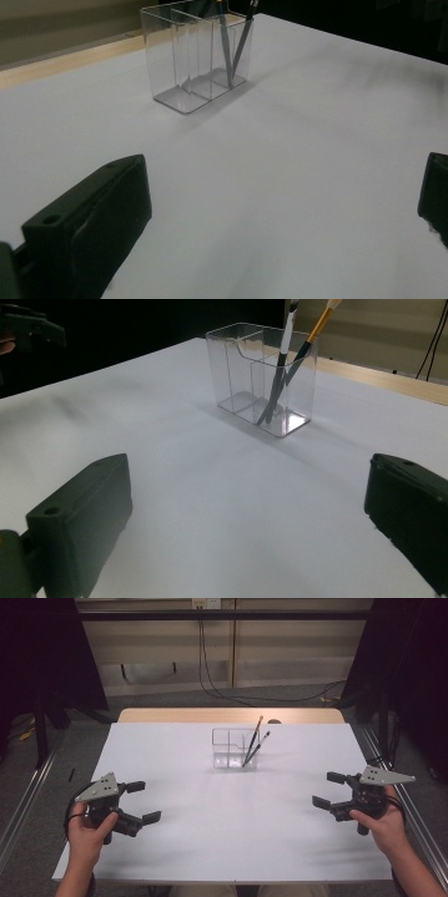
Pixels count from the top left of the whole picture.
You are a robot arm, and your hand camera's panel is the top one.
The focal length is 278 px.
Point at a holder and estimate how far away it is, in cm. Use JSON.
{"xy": [194, 55], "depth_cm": 28.5}
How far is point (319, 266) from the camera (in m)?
0.19
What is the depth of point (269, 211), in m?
0.23
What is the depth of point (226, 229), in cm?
20.8
